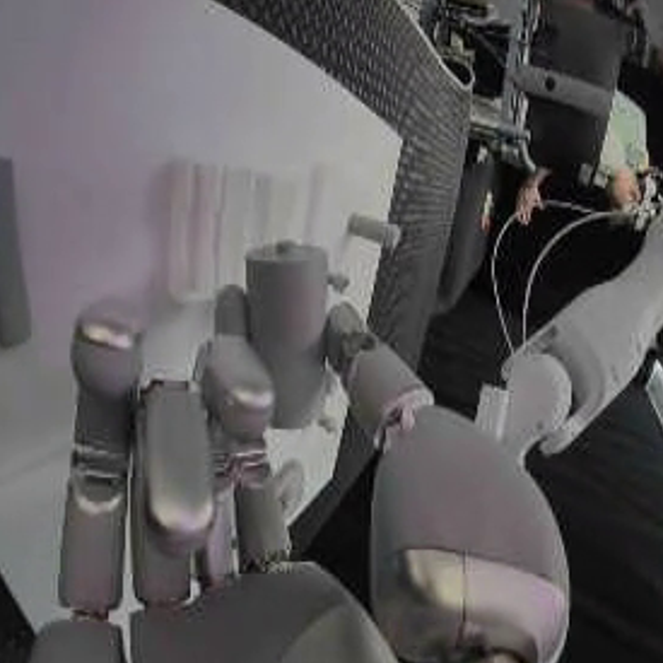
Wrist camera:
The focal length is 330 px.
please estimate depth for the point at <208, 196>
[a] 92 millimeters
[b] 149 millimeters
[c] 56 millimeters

[b]

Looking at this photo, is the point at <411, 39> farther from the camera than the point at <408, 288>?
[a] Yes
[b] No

[b]

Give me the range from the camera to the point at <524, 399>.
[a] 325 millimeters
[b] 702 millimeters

[a]

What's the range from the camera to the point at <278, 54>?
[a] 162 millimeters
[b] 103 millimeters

[a]

